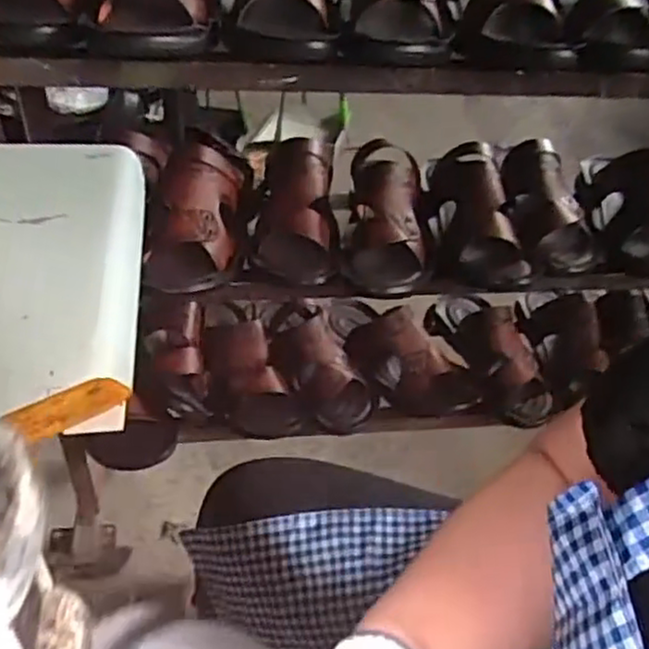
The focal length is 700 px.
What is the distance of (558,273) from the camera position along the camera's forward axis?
2.872 feet

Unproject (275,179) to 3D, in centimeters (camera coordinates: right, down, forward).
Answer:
(-6.2, -18.6, 88.9)

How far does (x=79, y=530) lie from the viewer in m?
1.133

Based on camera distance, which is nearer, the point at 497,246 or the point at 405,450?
the point at 497,246

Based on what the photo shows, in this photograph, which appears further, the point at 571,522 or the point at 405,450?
the point at 405,450

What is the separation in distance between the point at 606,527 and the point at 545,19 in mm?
573

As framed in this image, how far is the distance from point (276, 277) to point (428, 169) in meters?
0.312

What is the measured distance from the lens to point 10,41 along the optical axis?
0.629 meters

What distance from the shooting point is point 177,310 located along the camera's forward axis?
1.042 metres

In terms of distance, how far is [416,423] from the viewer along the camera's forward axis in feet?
3.545

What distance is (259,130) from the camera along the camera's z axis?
2.261 metres

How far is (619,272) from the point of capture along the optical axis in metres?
0.908

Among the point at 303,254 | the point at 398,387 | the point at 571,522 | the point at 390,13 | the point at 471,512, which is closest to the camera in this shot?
the point at 571,522

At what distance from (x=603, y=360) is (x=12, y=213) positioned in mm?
886

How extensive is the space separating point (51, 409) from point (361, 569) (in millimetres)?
266

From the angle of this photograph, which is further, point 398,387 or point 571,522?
point 398,387

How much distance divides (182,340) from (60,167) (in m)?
0.428

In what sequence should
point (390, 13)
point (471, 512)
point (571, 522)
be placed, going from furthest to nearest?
point (390, 13)
point (471, 512)
point (571, 522)

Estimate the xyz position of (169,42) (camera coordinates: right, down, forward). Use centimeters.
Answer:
(-14.0, -25.5, 62.8)

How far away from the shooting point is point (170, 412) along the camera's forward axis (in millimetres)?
979

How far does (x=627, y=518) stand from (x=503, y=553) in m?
0.112

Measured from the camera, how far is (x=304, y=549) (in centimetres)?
58.1

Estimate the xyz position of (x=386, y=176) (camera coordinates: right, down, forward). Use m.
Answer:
(0.079, -0.189, 0.873)
